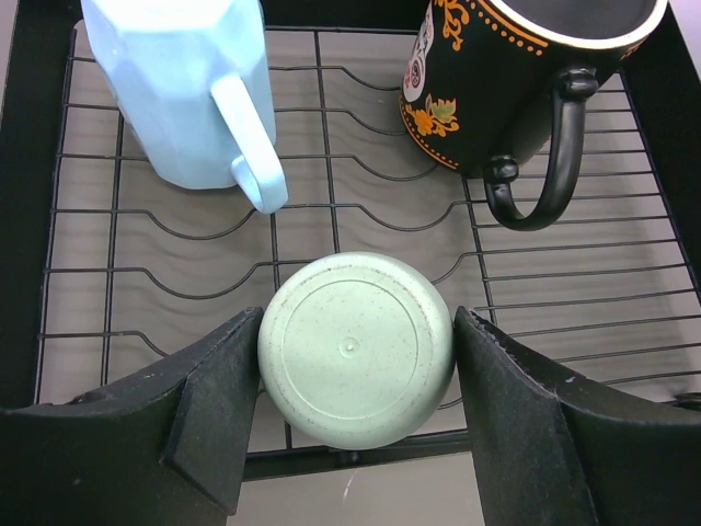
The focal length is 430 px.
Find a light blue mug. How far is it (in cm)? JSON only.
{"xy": [186, 88], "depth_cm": 17.8}
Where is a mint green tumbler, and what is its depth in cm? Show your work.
Pixel: (353, 329)
Opposite edges: (355, 252), (355, 449)
Span in the image = 449 - 252 = 197 px
True span ≈ 5.7 cm
Distance = focal length * true span / span in the image = 430 * 5.7 / 197 = 12.4 cm
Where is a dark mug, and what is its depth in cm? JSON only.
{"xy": [493, 88], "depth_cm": 20.9}
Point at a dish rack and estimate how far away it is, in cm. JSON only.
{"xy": [27, 164], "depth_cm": 22.5}
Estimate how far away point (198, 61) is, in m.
0.171
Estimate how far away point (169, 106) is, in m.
0.187
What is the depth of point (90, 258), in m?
0.240
